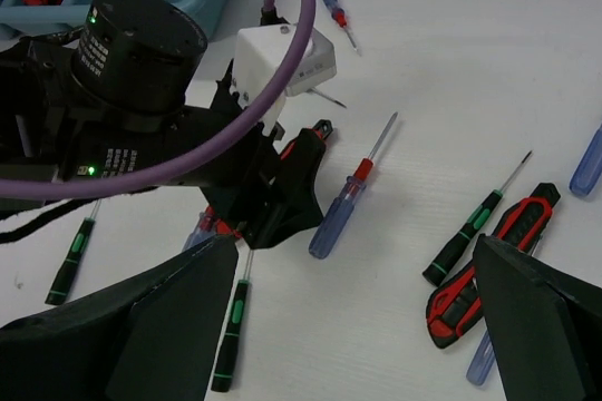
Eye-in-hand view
In a swap of the blue-handled thin screwdriver at (341, 207) and the red-and-black utility knife at (453, 312), is the red-and-black utility knife at (453, 312)'s trip across the image toward the left or right?
left

In a mirrored copy of this image, which would be further right, the red-and-black utility knife at (453, 312) or the blue-handled thin screwdriver at (341, 207)?
the blue-handled thin screwdriver

